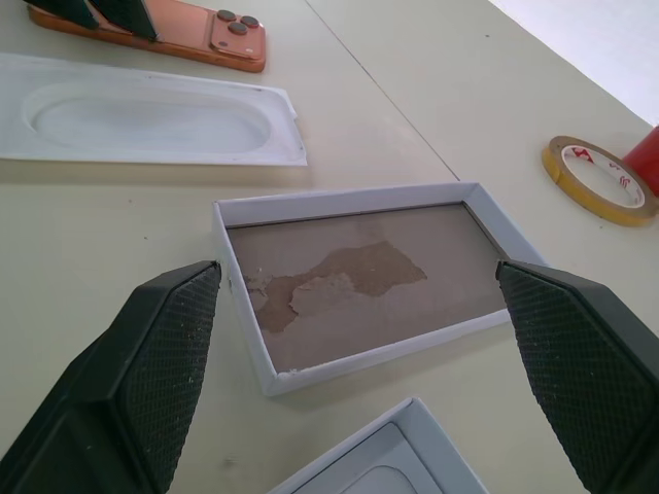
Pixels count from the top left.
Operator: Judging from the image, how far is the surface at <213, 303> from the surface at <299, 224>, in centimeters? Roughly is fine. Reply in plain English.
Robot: The distance separating the surface at <213, 303> and the surface at <299, 224> is roughly 14 centimeters.
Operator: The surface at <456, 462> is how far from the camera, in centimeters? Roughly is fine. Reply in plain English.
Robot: The camera is separated from the surface at <456, 462> by 15 centimeters.
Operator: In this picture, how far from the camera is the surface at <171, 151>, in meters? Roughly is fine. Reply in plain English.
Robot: Seen from the camera, the surface at <171, 151> lies at a depth of 0.24 meters.
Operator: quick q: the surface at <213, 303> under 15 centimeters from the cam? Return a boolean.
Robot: True
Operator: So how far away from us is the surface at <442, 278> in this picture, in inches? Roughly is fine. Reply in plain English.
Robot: The distance from the camera to the surface at <442, 278> is 9 inches.
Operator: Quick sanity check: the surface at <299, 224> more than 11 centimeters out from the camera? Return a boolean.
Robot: True
